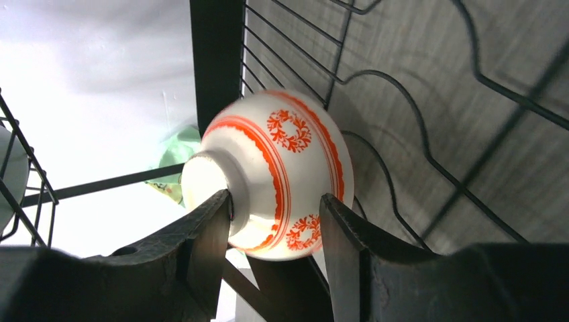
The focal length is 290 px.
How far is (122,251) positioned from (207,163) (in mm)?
76

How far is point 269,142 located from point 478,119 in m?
0.091

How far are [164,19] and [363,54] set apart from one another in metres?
0.250

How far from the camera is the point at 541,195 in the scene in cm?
10.2

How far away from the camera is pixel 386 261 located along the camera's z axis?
0.199ft

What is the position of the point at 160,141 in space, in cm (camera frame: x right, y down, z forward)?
(-17.4, -3.3, 41.7)

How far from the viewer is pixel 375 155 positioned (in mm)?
175

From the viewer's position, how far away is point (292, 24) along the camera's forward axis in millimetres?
226

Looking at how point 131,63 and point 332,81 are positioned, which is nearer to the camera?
point 332,81

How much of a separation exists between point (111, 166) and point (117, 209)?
0.092m

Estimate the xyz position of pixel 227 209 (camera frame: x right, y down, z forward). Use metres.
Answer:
(-0.024, 0.021, 0.133)

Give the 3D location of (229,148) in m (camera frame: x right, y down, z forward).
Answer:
(-0.027, -0.008, 0.150)

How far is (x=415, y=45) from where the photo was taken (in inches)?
5.36

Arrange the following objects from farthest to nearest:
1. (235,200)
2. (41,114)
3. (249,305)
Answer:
(41,114) → (249,305) → (235,200)

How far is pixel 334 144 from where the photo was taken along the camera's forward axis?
15.1cm

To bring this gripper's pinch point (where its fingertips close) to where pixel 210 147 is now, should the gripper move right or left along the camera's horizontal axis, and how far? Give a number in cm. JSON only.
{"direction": "left", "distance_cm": 3.5}

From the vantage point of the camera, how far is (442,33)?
0.403ft

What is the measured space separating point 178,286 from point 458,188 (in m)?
0.123

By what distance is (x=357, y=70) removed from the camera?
0.574 feet

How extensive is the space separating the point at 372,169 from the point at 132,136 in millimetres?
339

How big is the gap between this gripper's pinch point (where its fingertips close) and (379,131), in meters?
0.074

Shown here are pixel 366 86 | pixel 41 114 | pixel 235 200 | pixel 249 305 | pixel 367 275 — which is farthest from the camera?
pixel 41 114

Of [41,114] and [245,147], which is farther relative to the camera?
[41,114]

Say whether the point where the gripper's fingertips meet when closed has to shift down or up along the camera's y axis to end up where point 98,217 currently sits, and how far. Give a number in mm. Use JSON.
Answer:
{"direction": "down", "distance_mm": 66}

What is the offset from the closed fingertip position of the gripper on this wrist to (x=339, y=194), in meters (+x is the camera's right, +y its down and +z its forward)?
(0.034, -0.002, 0.004)

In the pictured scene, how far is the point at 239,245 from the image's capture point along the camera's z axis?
155mm
